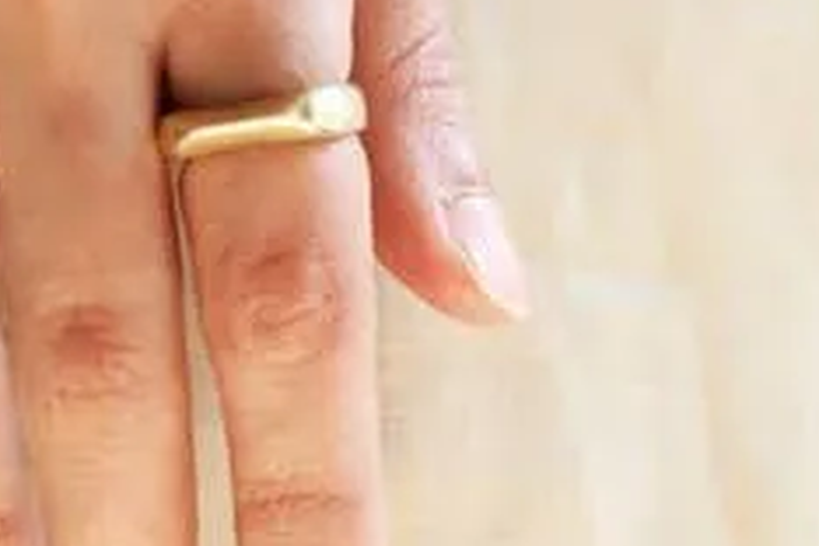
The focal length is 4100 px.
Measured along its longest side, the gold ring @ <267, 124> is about 0.021 m.
